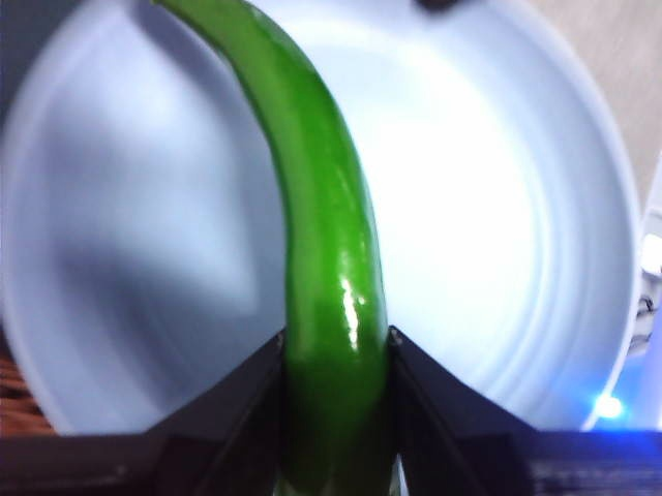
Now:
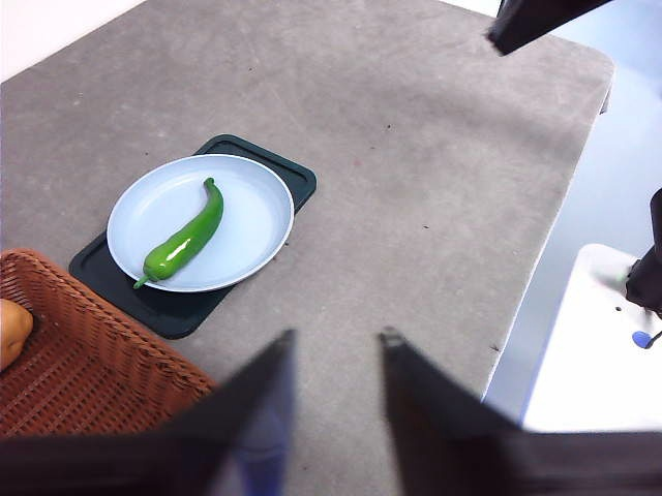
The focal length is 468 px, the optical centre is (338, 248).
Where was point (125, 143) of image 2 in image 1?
out of view
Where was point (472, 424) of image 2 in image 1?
on the gripper
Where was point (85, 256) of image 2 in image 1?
out of view
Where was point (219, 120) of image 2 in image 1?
out of view
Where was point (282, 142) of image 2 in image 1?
out of view
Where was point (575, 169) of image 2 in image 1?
out of view
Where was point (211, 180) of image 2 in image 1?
out of view
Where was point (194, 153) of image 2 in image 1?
out of view
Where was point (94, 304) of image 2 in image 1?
out of view
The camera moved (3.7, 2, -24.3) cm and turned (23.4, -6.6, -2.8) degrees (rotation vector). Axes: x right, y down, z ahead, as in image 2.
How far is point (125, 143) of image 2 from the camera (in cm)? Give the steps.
Match in image 1: out of view, so can't triangulate
Depth ≈ 63.9 cm
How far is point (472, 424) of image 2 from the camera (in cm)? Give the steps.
Match in image 1: it moves with the camera, so can't triangulate
Depth ≈ 8.0 cm
